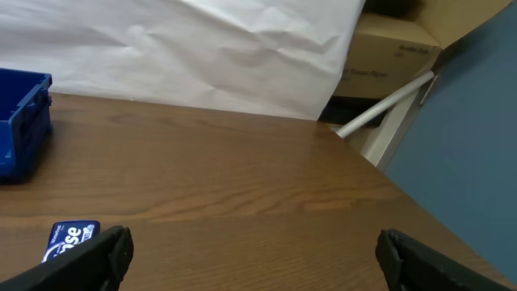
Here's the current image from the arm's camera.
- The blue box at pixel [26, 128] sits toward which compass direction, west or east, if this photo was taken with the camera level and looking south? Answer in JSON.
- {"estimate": "east"}
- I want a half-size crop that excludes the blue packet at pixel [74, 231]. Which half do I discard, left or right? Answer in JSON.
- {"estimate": "left"}
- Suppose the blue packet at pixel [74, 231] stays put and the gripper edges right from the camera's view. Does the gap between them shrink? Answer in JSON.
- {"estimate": "no"}
